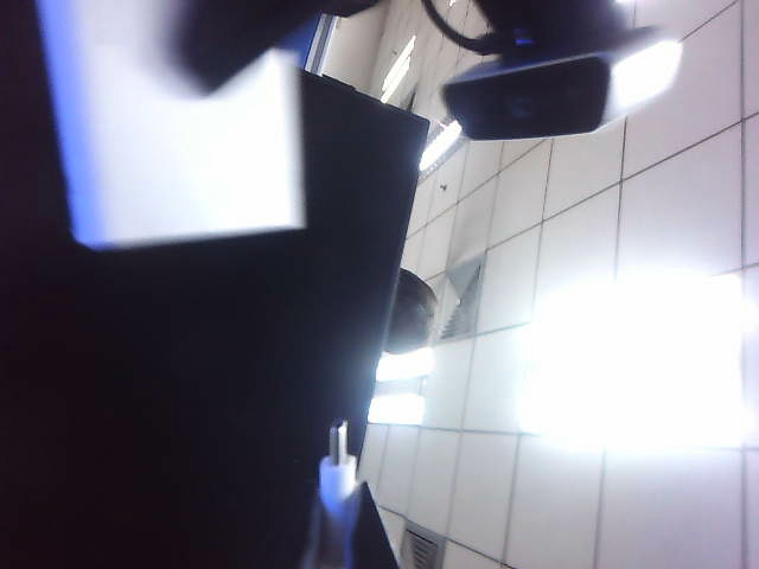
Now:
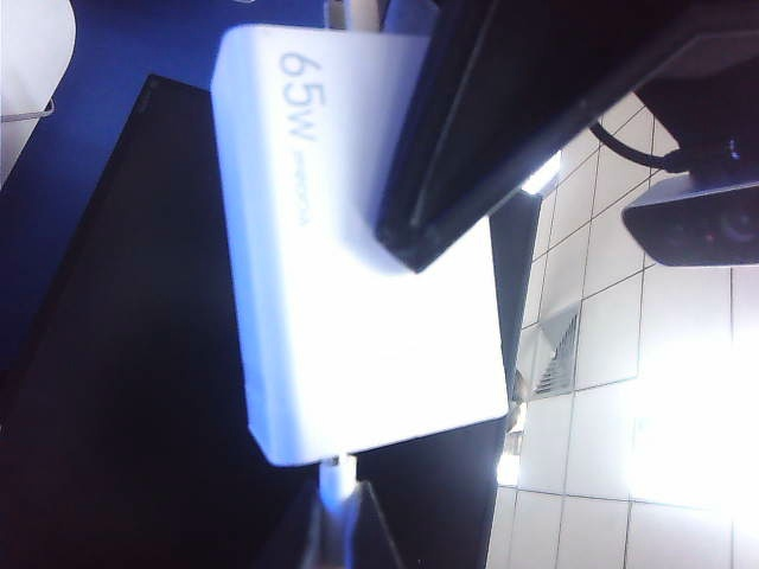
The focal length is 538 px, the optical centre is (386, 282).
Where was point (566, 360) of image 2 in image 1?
[469, 308]
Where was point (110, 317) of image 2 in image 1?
out of view
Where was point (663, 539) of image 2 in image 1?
[546, 466]
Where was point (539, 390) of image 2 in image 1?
[443, 336]
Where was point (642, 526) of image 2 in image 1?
[528, 456]
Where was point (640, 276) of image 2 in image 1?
[540, 228]
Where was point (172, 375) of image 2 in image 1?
[37, 287]
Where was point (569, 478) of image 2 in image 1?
[467, 415]
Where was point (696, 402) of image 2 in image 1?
[580, 343]
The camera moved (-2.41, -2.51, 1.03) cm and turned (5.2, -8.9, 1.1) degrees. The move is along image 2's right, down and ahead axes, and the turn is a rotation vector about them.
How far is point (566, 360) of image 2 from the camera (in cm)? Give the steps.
In image 1: (469, 308)
Lens distortion: small
Corrected for the turn = (469, 308) rotated by (-5.2, 8.9, -1.1) degrees = (560, 357)
Disparity in x = 560 − 566 = -6 px, too small to triangulate
Estimated depth ≈ 306.4 cm
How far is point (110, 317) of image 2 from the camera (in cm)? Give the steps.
In image 1: out of view, so can't triangulate
Estimated depth ≈ 41.0 cm
